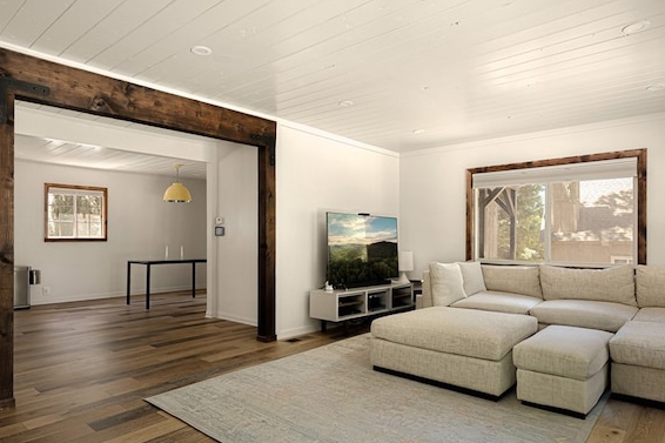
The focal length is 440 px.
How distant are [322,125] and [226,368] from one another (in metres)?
2.82

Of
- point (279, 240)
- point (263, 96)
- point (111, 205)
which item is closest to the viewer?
point (263, 96)

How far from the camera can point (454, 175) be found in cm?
600

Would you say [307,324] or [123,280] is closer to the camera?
[307,324]

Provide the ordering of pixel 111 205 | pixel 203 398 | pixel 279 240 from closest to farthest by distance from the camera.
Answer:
1. pixel 203 398
2. pixel 279 240
3. pixel 111 205

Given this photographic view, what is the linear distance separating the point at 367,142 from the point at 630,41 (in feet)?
11.1

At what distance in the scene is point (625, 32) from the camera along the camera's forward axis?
2718 mm

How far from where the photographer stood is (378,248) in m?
5.67

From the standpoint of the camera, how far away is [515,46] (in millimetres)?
2918

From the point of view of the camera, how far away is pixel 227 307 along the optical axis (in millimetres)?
5948

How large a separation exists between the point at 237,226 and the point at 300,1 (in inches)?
151

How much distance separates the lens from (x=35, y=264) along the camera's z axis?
719cm

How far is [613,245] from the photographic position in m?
4.82

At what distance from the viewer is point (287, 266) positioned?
4.96m

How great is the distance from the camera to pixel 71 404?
292 cm

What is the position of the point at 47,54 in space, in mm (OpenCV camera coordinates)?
(-1977, -1157, 3083)

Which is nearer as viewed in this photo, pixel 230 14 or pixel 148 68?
pixel 230 14

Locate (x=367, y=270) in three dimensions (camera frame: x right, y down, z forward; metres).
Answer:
(0.43, 0.62, 5.45)

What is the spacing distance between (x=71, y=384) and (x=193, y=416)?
1.27m

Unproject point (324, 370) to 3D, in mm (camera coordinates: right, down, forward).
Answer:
(-62, 1240, 3629)

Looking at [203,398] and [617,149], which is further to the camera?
[617,149]

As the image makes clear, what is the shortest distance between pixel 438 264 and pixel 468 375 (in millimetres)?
1677

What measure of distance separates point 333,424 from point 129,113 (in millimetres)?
2784
